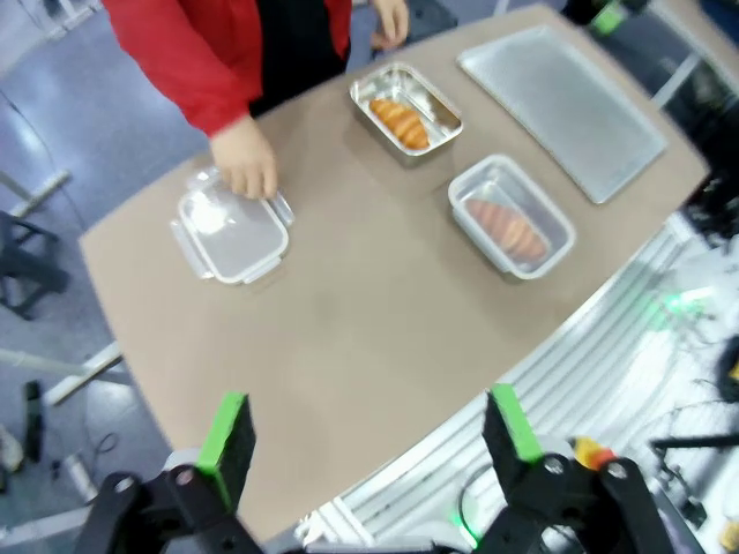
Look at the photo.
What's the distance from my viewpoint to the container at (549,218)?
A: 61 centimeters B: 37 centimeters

A

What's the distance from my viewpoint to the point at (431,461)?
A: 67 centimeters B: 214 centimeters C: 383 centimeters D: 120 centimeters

A

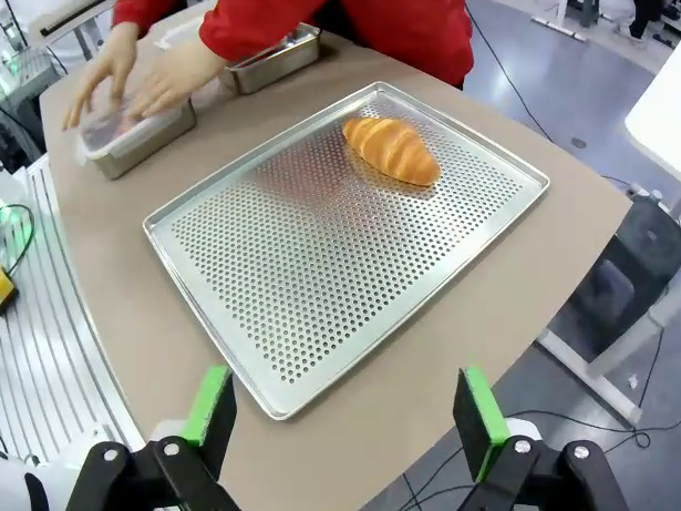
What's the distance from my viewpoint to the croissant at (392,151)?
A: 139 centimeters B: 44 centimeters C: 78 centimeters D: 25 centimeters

B

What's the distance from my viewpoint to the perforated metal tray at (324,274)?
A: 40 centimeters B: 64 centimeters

A

